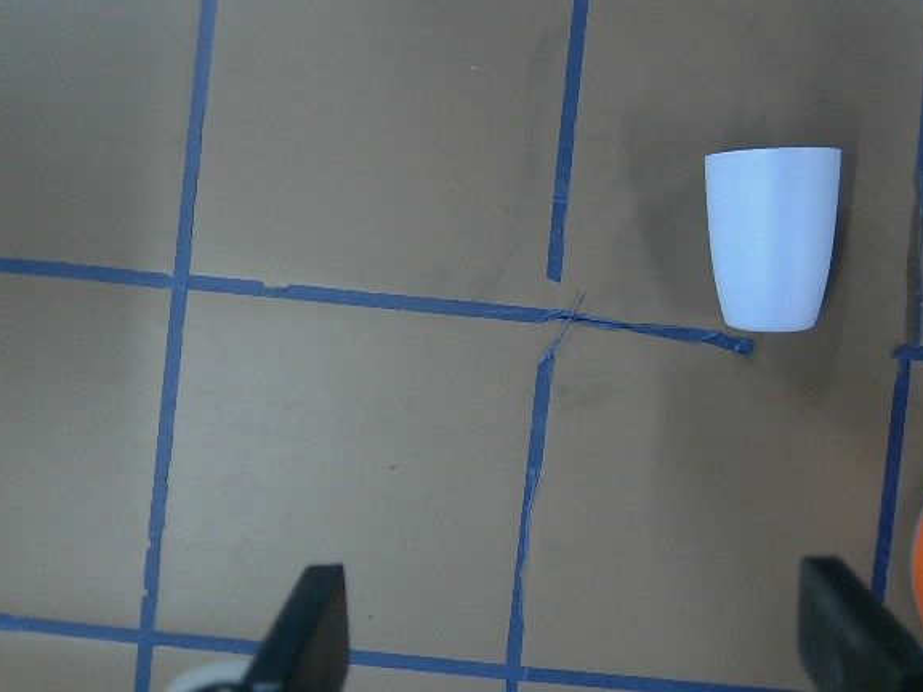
Is the cup at (771, 196)'s width under 0.09 metres? Reply YES or NO. Answer: YES
Okay, and how long is the cup at (771, 196) (meters)? Leave out the unit. Answer: 0.107
Say the depth of the cup at (771, 196). Answer in meters. Leave out the unit. Answer: 0.428
